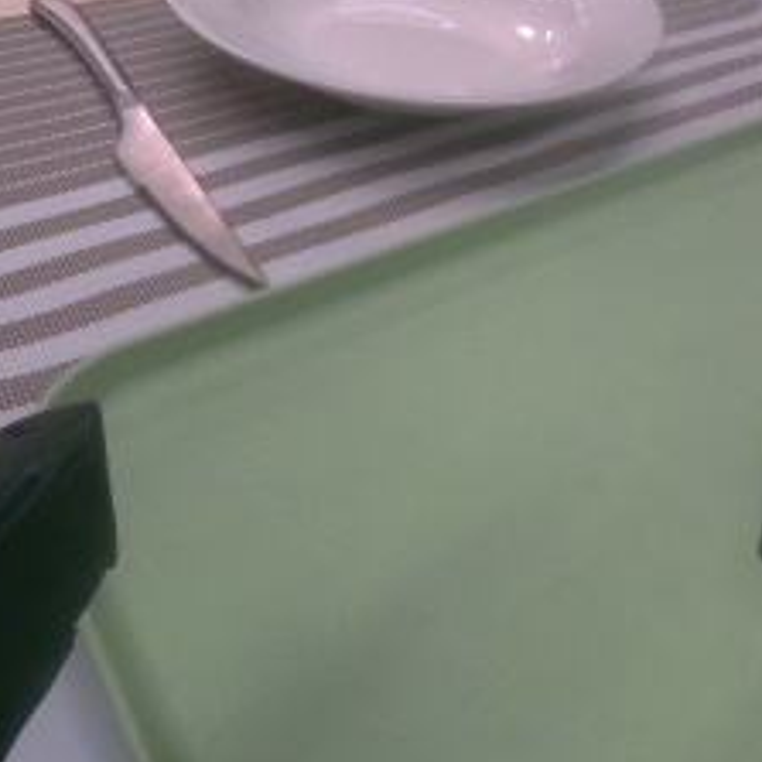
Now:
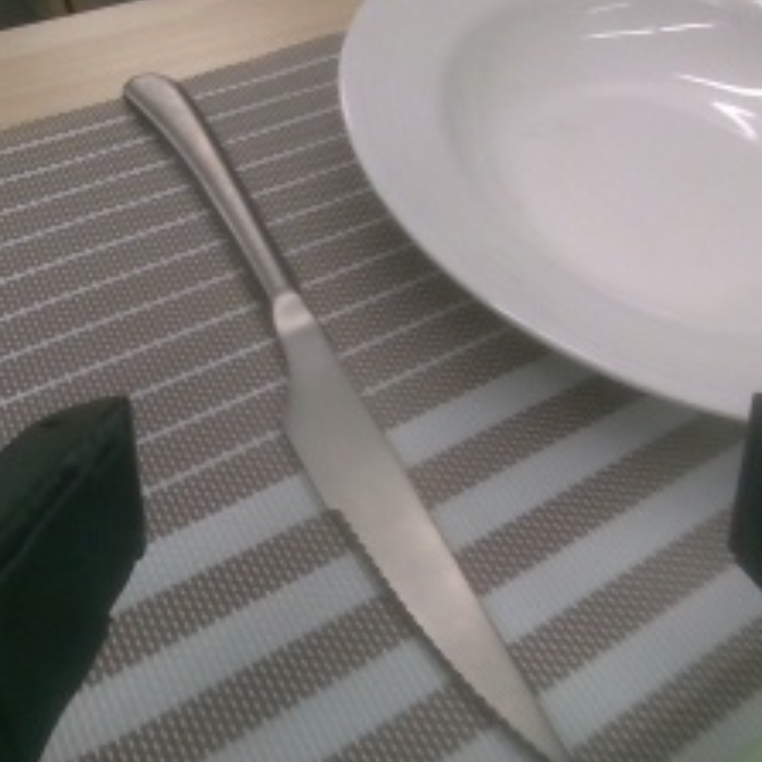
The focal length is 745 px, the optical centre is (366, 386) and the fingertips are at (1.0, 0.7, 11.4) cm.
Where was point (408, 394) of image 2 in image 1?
[204, 144]
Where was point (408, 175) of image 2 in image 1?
[206, 10]
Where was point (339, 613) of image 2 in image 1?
[142, 232]
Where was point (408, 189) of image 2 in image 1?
[205, 16]
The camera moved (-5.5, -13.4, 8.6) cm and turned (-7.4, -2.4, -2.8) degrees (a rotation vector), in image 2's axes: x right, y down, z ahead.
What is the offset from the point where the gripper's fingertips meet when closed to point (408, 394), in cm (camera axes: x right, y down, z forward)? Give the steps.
Same point in image 1: (204, 144)
Lens distortion: small
Corrected for the turn = (204, 144) rotated by (7.4, 2.4, 2.8) degrees = (244, 27)
Shift in y = 27 - 394 = -367 px
Pixels from centre = 27 - 386 = -359 px
Depth = (focal length × move down - pixels from centre × move ahead) / shift = (745 × (-13.4) - (-359) × 8.6) / (-367) = (-9983 - (-3087.4)) / (-367) = -6895.6 / (-367) = 18.8 cm
Right of the camera = (x - centre x) × depth / focal length = (408 - 366) × 18.8 / 745 = 1.1 cm
Down from the camera = (y - centre y) × depth / focal length = (394 - 386) × 18.8 / 745 = 0.2 cm
Offset = (right, down, depth) - fingertips = (1.1, 0.2, 18.8) - (1.0, 0.7, 11.4) = (0.1, -0.5, 7.4) cm
Between the fingers? no
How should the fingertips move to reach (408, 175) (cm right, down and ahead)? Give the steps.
Same point in image 1: (206, 10)
Lens distortion: small
Corrected for the turn = (206, 10) rotated by (7.4, 2.4, 2.8) degrees = (249, -124)
Shift in y = -124 - 175 = -299 px
Pixels from centre = -124 - 386 = -510 px
Depth = (focal length × move down - pixels from centre × move ahead) / shift = (745 × (-13.4) - (-510) × 8.6) / (-299) = (-9983 - (-4386)) / (-299) = -5597 / (-299) = 18.7 cm
Right of the camera = (x - centre x) × depth / focal length = (408 - 366) × 18.7 / 745 = 1.1 cm
Down from the camera = (y - centre y) × depth / focal length = (175 - 386) × 18.7 / 745 = -5.3 cm
Offset = (right, down, depth) - fingertips = (1.1, -5.3, 18.7) - (1.0, 0.7, 11.4) = (0.1, -6.0, 7.3) cm
Between the fingers? no
